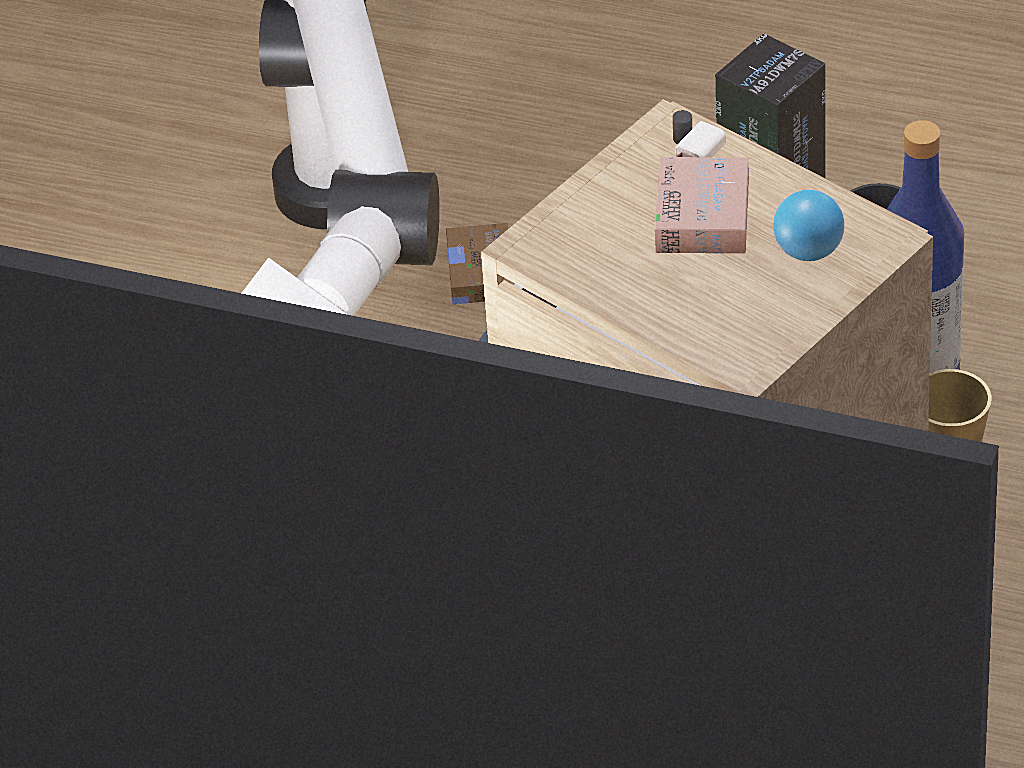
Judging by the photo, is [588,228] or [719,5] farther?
[719,5]

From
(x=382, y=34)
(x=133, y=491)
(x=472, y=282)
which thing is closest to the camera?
(x=133, y=491)

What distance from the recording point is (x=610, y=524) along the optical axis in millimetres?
3011

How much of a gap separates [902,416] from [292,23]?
707mm

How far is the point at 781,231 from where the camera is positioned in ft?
10.815

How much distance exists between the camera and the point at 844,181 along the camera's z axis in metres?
3.906

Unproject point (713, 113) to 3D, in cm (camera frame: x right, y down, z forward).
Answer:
(19.3, -25.8, 398.4)

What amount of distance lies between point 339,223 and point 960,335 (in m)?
0.552

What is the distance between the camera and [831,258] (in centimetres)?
332.5

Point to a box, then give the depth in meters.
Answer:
(702, 205), 3.338 meters

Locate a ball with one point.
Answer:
(808, 225)

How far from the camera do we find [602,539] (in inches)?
119.13

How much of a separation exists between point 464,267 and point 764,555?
0.896 m

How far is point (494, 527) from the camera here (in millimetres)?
3056

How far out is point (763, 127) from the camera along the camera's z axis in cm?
371.9

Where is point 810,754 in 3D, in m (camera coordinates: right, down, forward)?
(0.223, 0.277, 3.118)

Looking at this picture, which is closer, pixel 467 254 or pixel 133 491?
pixel 133 491

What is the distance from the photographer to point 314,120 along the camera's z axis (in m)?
3.826

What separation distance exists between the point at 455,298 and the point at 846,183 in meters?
0.392
